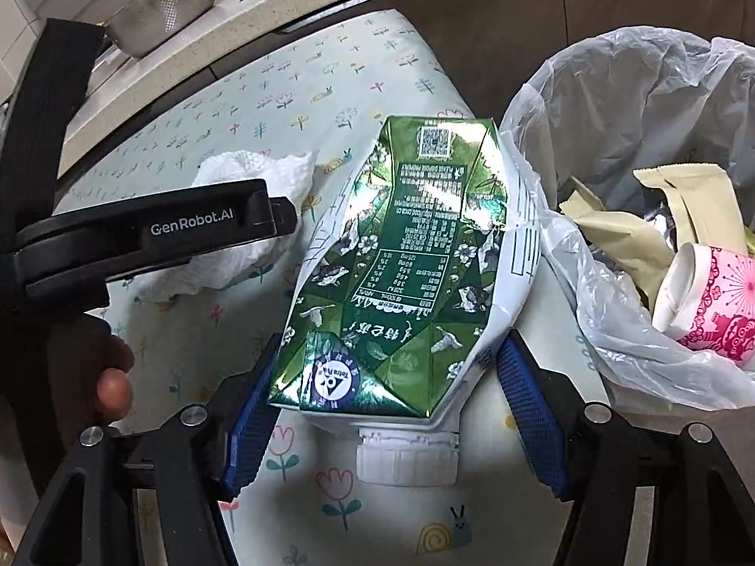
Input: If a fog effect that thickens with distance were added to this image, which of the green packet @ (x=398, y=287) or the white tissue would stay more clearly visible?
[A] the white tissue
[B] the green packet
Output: [B]
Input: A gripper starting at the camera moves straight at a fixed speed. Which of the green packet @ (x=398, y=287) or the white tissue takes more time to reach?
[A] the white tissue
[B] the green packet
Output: [A]
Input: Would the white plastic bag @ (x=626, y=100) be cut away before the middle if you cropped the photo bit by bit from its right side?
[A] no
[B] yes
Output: [B]
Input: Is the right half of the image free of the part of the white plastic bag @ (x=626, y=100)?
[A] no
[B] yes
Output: [A]
